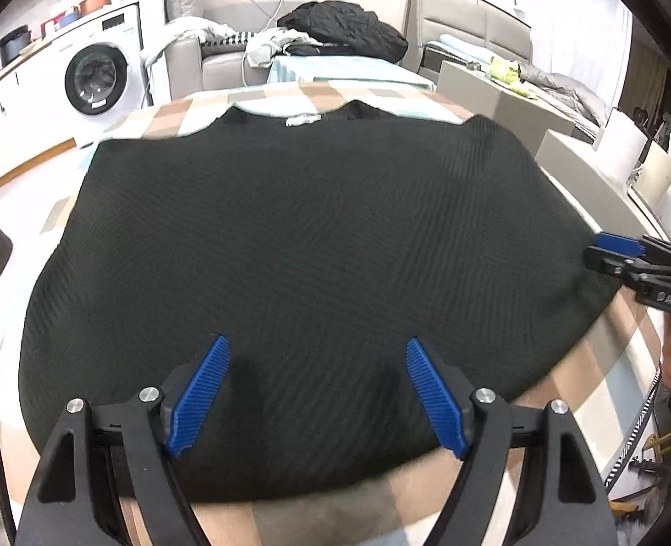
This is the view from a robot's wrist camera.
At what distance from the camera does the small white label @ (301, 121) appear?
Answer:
around 36.3 centimeters
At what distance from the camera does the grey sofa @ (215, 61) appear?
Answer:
around 123.7 centimeters
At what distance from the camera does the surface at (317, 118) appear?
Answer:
around 37.4 centimeters
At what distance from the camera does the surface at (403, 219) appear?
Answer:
around 22.9 centimeters
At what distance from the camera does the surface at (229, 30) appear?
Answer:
around 127.3 centimeters
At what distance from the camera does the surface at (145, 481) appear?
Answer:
around 3.9 centimeters
